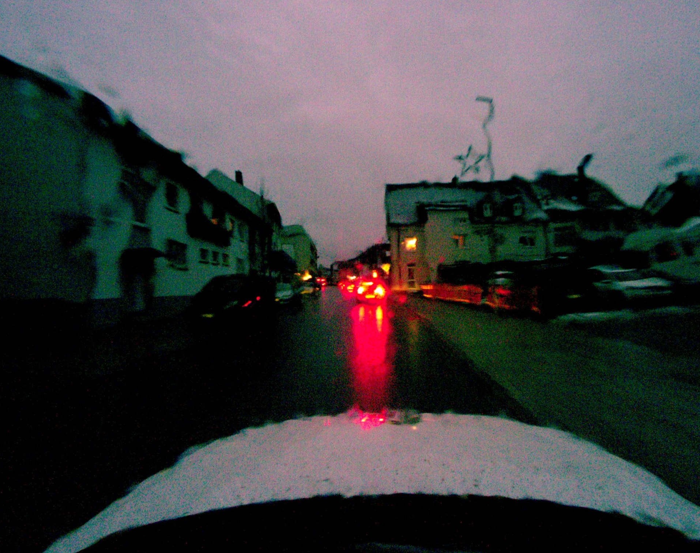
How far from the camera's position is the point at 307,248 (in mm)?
75393

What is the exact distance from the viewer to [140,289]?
1617 centimetres

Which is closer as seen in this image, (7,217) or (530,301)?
(530,301)

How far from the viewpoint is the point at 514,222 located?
33609 mm

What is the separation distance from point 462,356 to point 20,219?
14065 millimetres

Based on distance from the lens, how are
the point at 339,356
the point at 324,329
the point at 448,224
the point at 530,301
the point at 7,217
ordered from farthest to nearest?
the point at 448,224
the point at 7,217
the point at 530,301
the point at 324,329
the point at 339,356

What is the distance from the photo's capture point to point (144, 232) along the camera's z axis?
16.3m

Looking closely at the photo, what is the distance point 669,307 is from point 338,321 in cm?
1106

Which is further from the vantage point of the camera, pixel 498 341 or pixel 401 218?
pixel 401 218

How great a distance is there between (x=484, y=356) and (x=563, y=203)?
36.7 meters

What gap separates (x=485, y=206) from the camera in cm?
3428

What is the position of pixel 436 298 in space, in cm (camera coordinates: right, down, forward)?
(578, 147, 2277)

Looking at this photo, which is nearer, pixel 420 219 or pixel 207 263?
pixel 207 263

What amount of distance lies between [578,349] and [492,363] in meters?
1.93

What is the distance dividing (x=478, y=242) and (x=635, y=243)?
19557mm

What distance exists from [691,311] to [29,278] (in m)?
19.9

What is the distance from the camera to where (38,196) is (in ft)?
40.8

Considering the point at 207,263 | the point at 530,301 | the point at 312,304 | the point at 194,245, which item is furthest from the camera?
the point at 312,304

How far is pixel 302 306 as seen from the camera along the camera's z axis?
39455 mm

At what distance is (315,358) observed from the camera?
6.98 meters

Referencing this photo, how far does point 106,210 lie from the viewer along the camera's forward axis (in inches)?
546

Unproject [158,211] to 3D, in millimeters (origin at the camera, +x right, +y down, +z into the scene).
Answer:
(-8508, -2883, 17282)

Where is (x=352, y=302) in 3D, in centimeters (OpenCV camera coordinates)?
(33, 170, 2340)
